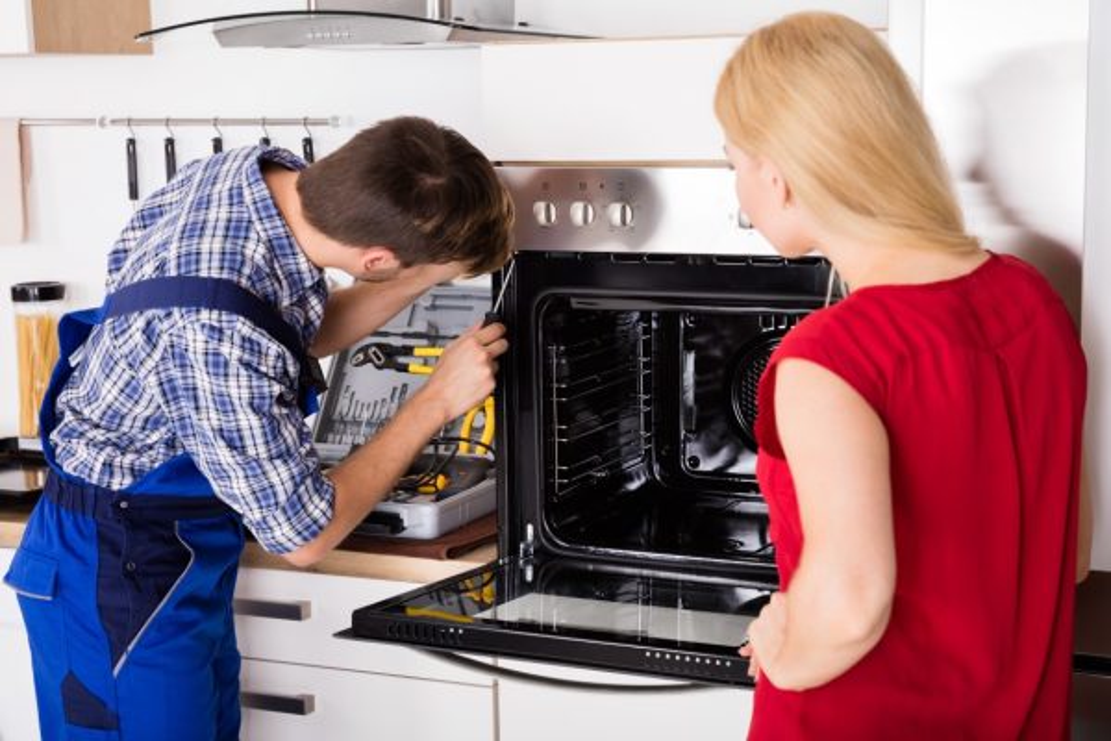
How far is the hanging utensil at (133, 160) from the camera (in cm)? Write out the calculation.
Edges: (129, 118), (133, 202)
Real size parallel to the image plane ≈ 13.9 cm
Size in the image = sqrt((133 - 129)^2 + (202 - 118)^2) = 84 px
Focal length ≈ 1650 px
Distance = focal length * real size / size in the image = 1650 * 13.9 / 84 = 273.0 cm
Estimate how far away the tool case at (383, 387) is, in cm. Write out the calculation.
Edges: (432, 289), (432, 540)
Real size parallel to the image plane ≈ 37.0 cm
Size in the image = 540 - 289 = 251 px
Distance = focal length * real size / size in the image = 1650 * 37.0 / 251 = 243.2 cm
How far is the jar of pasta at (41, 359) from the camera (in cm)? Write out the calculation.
Edges: (34, 281), (34, 437)
Real size parallel to the image plane ≈ 26.5 cm
Size in the image = 437 - 281 = 156 px
Distance = focal length * real size / size in the image = 1650 * 26.5 / 156 = 280.3 cm
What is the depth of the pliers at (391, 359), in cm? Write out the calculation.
Edges: (350, 356), (439, 359)
Real size parallel to the image plane ≈ 12.5 cm
Size in the image = sqrt((439 - 350)^2 + (359 - 356)^2) = 89 px
Distance = focal length * real size / size in the image = 1650 * 12.5 / 89 = 231.7 cm
